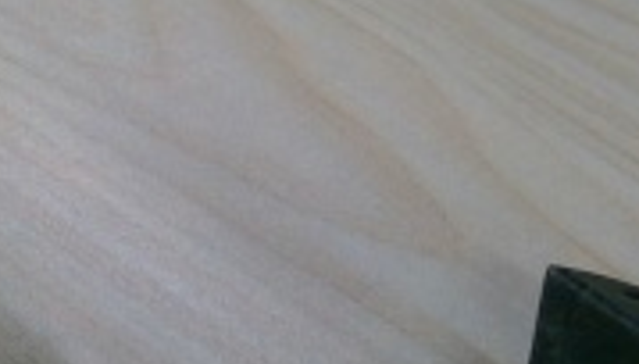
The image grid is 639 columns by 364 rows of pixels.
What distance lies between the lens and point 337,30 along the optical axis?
14.5 cm

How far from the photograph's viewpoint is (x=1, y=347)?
10.1cm

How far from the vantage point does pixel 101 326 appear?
0.346ft

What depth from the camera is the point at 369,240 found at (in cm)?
12.1

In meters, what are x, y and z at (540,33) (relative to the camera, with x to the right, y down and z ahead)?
(0.038, -0.026, 0.152)

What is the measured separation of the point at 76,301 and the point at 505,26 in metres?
0.09

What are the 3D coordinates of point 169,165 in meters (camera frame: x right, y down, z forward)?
(-0.024, -0.003, 0.123)

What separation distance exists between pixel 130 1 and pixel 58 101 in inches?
1.03

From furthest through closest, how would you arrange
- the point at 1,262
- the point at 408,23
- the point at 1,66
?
the point at 408,23
the point at 1,66
the point at 1,262

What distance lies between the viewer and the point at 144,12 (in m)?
0.14

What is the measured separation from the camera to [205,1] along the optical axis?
0.474 ft

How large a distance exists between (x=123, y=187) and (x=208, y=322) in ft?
0.09

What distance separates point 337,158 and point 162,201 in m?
0.03

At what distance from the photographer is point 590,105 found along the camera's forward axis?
5.67 inches

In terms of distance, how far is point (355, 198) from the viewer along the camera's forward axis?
125 millimetres

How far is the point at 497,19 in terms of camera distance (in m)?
0.15

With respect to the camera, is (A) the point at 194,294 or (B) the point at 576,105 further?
(B) the point at 576,105

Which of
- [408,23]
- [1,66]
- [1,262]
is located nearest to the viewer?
[1,262]

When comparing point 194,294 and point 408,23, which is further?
point 408,23

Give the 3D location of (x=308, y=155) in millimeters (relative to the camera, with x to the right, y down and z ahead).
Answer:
(-2, -4, 128)

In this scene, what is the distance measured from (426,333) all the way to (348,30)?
59mm

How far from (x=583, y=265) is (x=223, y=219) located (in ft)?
0.18
